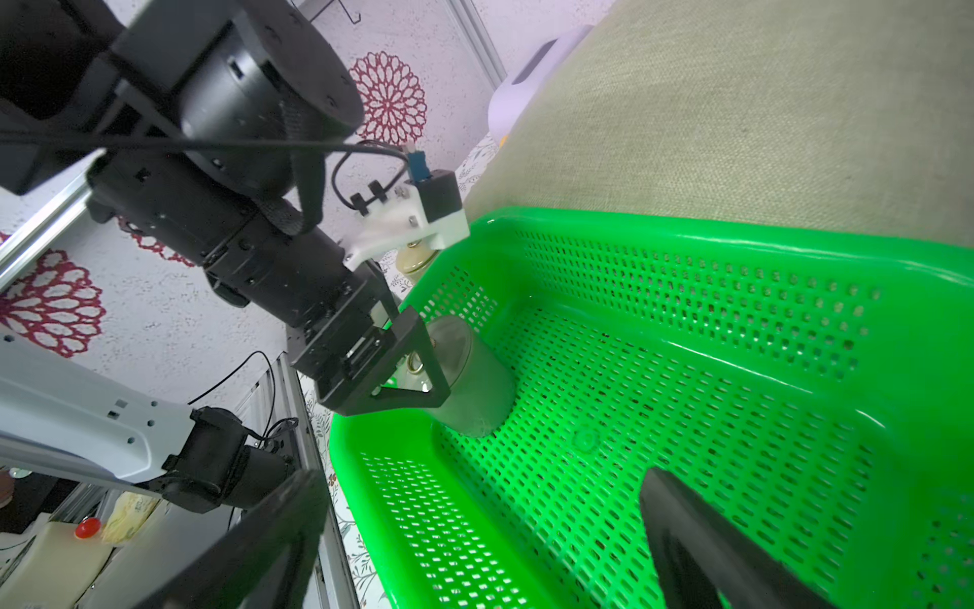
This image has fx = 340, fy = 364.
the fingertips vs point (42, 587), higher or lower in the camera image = higher
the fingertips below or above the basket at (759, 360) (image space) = below
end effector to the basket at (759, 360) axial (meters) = 0.12
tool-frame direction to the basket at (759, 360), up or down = down
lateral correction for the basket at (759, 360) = right
